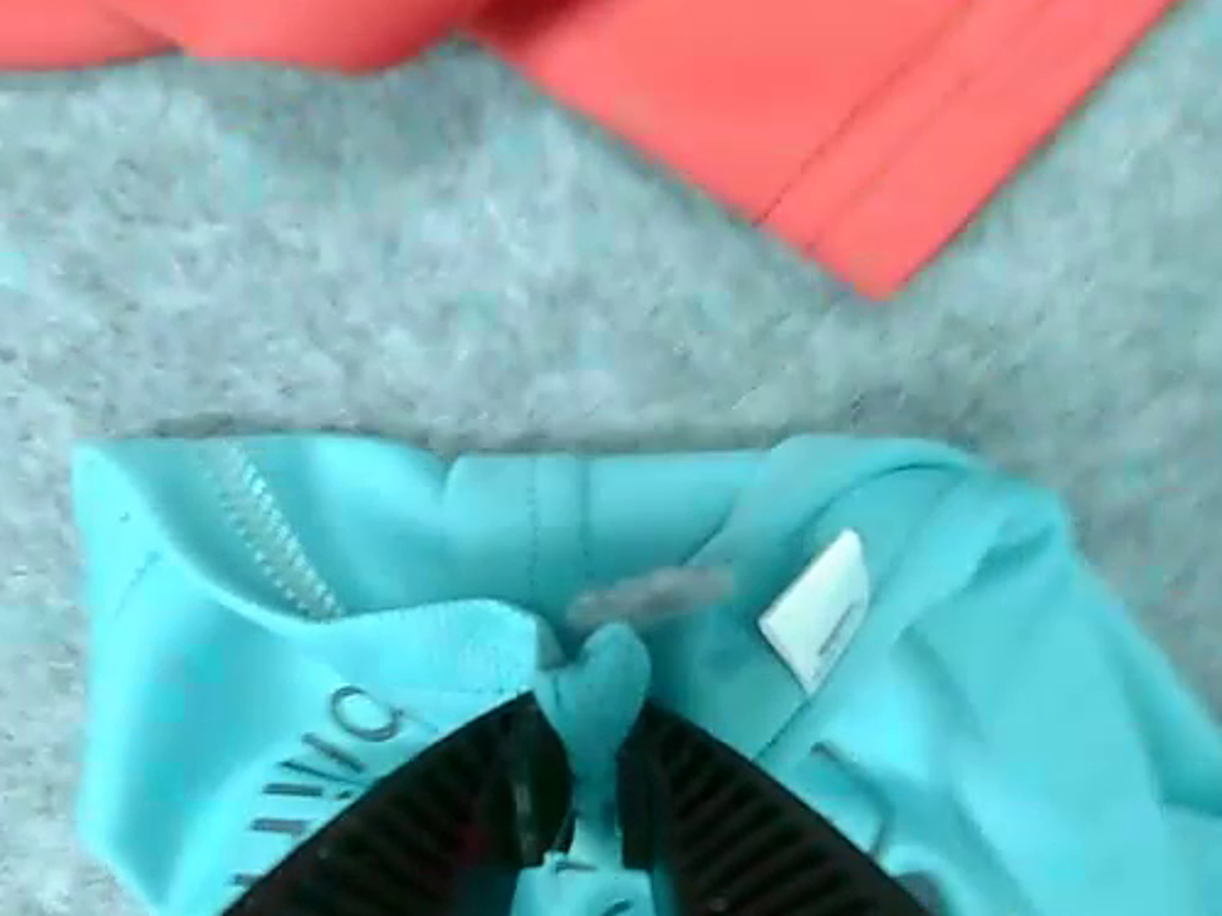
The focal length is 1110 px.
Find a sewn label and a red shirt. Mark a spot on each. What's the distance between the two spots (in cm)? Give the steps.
Sewn label: at (814, 603), depth ≈ 14.4 cm
Red shirt: at (853, 86), depth ≈ 13.1 cm
Offset in the image plane ≈ 6.1 cm
Depth offset = 14.4 - 13.1 = 1.3 cm
Total distance = √(offset in the image plane² + depth offset²) = √(6.1² + 1.3²) = 6.2 cm
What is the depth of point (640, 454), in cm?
15.0
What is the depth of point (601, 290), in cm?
15.2
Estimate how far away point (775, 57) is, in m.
0.131
